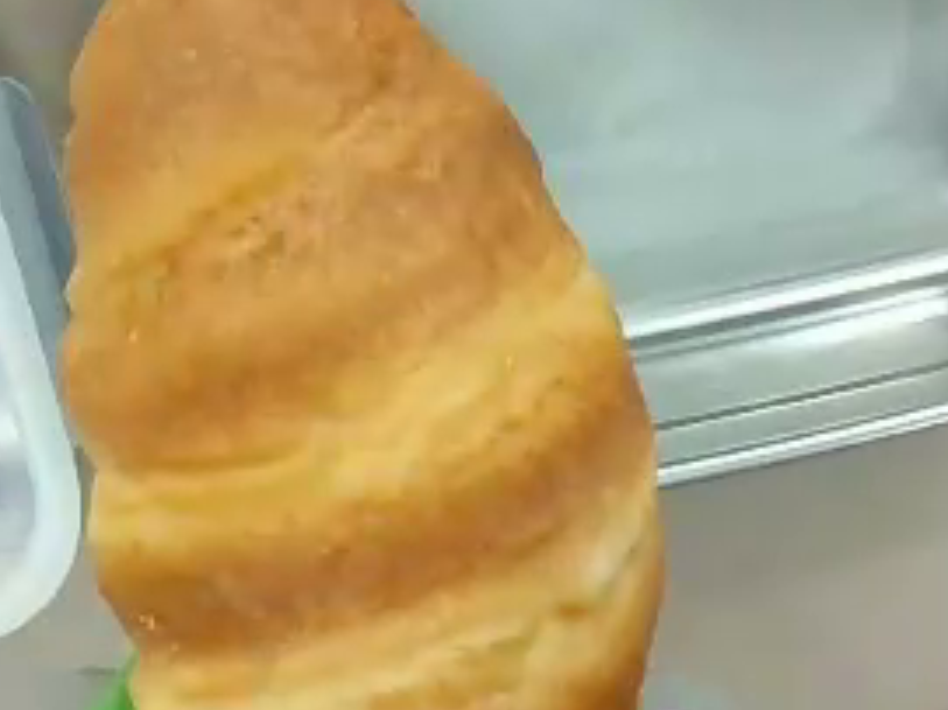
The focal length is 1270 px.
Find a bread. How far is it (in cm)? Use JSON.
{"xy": [358, 407], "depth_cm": 9.4}
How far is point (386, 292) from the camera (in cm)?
9.3
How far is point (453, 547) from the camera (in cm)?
9.3
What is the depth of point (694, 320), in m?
0.268
